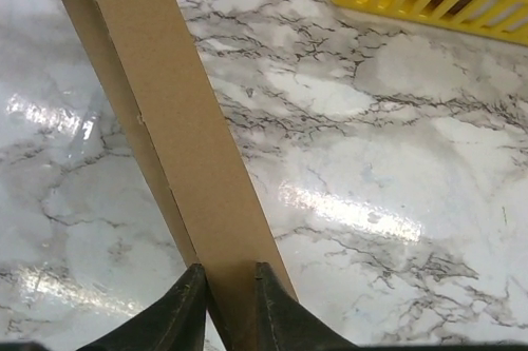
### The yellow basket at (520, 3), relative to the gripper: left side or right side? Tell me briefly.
Right.

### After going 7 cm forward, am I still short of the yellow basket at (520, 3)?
yes

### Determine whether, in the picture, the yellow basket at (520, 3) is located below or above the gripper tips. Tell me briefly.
The yellow basket at (520, 3) appears above the gripper tips in the picture.

